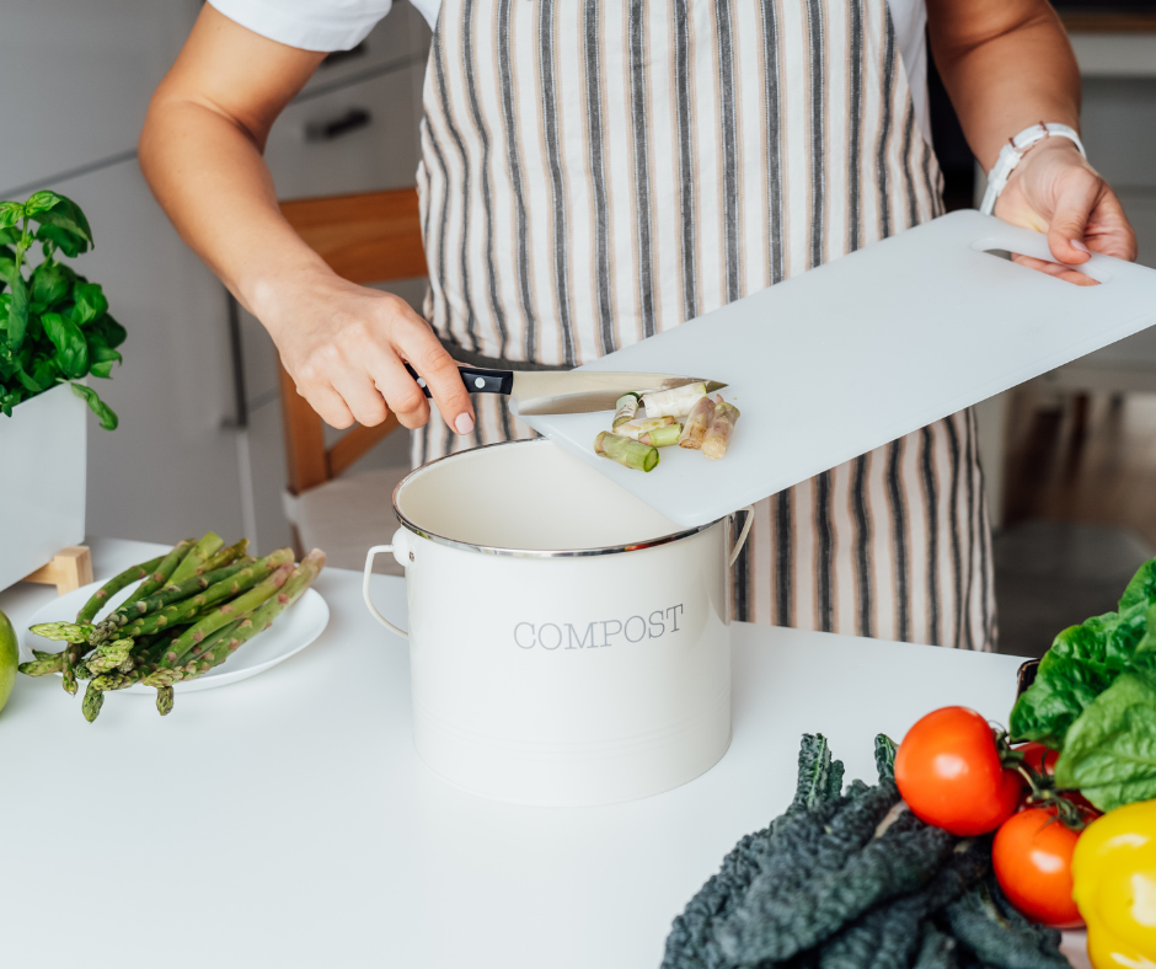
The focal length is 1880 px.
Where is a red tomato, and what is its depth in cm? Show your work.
Pixel: (956, 774)
Edge pixels: (919, 722), (995, 828)
Size in pixels = √((995 − 919)² + (828 − 722)²) = 130 px
Actual size ≈ 6.6 cm
Distance from the camera = focal length × actual size / size in pixels = 1880 × 6.6 / 130 = 95.4 cm
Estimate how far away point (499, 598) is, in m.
1.027
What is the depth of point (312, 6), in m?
1.374
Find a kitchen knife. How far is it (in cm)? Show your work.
Pixel: (566, 386)
Edge pixels: (418, 384), (721, 389)
Size in pixels = √((721 − 418)² + (389 − 384)²) = 303 px
Actual size ≈ 18.8 cm
Distance from the camera = focal length × actual size / size in pixels = 1880 × 18.8 / 303 = 116.6 cm
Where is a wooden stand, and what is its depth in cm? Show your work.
Pixel: (65, 569)
Edge pixels: (23, 581), (91, 558)
Size in pixels = √((91 − 23)² + (581 − 558)²) = 72 px
Actual size ≈ 5.2 cm
Distance from the camera = focal length × actual size / size in pixels = 1880 × 5.2 / 72 = 135.8 cm
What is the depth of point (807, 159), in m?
1.391
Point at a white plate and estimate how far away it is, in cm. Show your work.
Pixel: (220, 675)
Edge pixels: (23, 631), (311, 641)
Size in pixels = √((311 − 23)² + (641 − 631)²) = 288 px
Actual size ≈ 19.4 cm
Distance from the camera = focal length × actual size / size in pixels = 1880 × 19.4 / 288 = 126.6 cm
